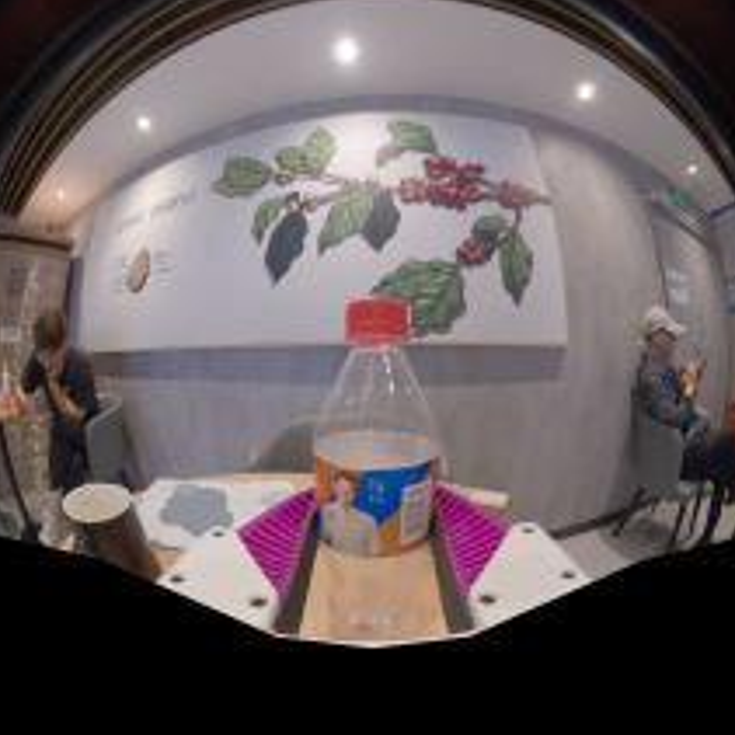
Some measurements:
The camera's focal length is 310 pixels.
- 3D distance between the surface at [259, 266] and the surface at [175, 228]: 0.64 m.
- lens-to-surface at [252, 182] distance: 1.22 m.
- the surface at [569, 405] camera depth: 1.22 m.
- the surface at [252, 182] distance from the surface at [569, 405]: 1.89 m.
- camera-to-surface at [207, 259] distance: 1.27 m.
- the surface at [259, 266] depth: 1.25 m.
